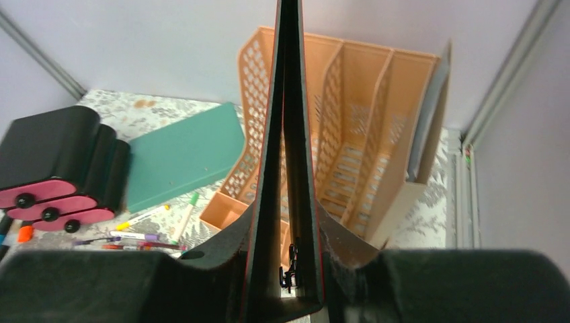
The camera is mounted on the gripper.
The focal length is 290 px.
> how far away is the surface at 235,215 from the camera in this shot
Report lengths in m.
around 0.615 metres
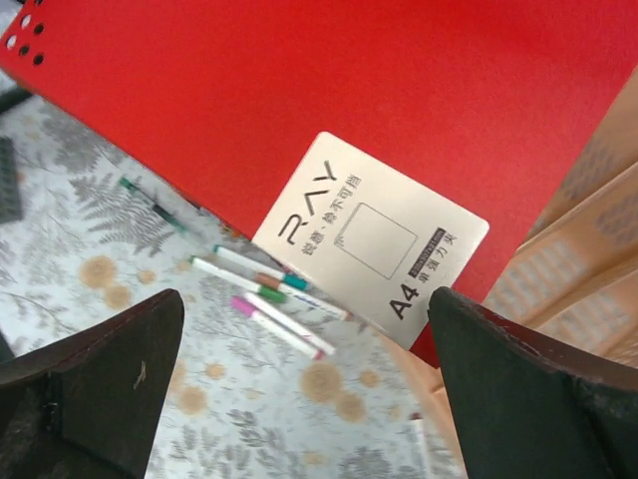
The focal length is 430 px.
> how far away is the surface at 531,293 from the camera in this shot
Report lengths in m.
around 0.569 metres
